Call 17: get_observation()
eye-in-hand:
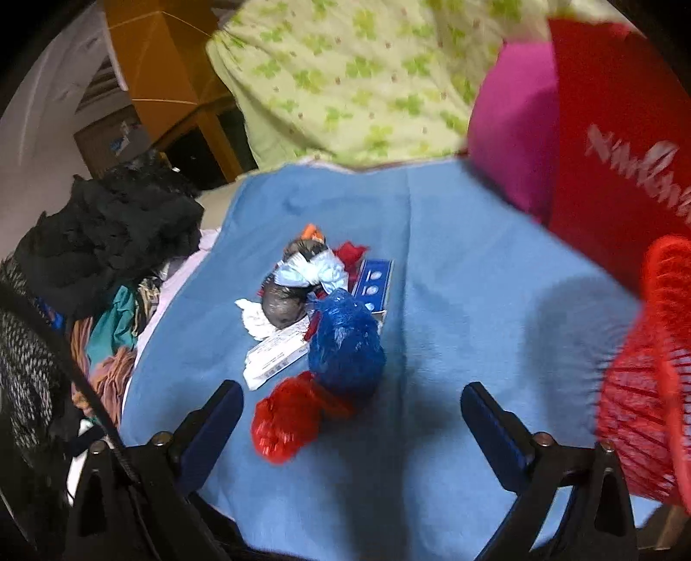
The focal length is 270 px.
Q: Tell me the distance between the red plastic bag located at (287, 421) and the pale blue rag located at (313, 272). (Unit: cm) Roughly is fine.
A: 15 cm.
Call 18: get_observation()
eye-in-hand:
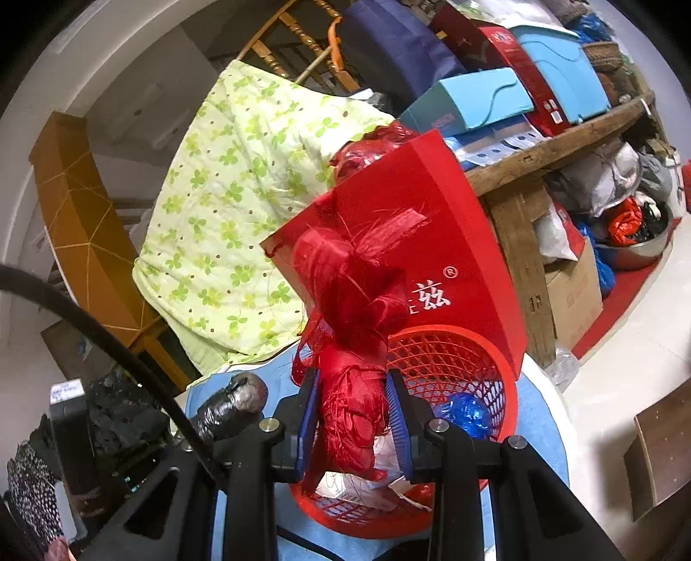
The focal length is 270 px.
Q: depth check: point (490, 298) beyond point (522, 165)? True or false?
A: False.
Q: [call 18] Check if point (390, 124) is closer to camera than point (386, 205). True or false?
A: False.
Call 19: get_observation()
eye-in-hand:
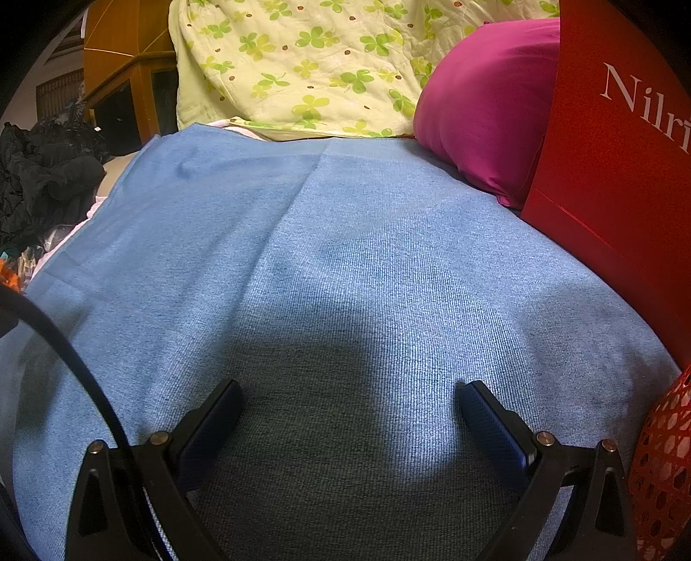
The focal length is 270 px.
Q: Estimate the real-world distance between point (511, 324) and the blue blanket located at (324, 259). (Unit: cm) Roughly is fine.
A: 12 cm.
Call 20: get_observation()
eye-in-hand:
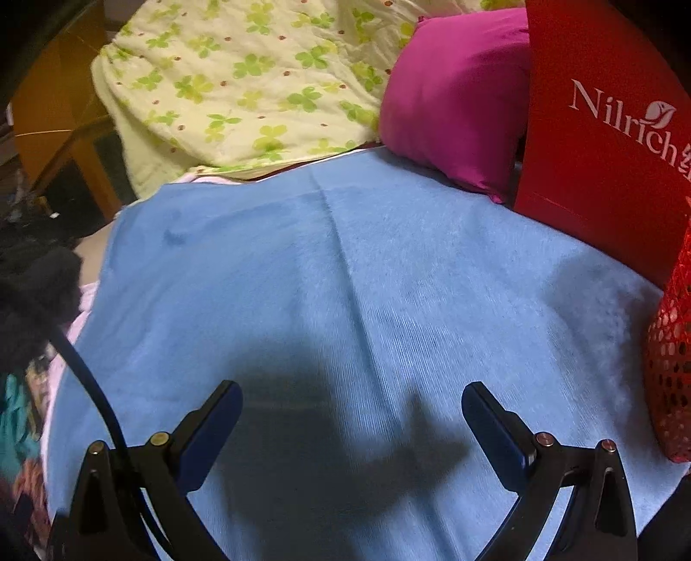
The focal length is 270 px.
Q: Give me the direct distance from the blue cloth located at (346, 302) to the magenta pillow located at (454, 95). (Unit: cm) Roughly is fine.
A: 31 cm.
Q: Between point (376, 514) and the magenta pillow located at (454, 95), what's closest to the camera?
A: Point (376, 514).
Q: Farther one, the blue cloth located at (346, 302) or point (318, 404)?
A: The blue cloth located at (346, 302).
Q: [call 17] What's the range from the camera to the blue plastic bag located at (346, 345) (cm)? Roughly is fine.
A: 20 cm.
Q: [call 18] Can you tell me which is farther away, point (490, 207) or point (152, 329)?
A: Point (152, 329).
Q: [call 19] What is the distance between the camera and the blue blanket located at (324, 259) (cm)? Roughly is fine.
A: 16 cm.
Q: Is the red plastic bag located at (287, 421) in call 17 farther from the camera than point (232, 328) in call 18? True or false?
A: False.
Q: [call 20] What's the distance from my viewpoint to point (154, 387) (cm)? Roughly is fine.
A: 20 cm.
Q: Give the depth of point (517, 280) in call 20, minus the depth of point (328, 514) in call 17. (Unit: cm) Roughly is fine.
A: 3 cm.
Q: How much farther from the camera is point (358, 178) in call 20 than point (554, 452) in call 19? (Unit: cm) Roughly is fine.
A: 35 cm.
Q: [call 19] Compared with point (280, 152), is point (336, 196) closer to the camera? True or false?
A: True.
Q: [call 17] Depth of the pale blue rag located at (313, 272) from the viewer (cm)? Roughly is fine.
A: 27 cm.
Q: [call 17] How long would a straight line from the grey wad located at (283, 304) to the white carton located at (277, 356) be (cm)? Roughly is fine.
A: 6 cm.
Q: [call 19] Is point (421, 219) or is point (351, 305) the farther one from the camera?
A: Point (421, 219).
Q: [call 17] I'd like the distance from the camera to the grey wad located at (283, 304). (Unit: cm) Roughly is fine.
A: 29 cm.
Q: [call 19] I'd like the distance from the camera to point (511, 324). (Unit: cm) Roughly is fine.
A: 13 cm.
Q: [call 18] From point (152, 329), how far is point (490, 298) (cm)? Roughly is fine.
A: 143 cm.
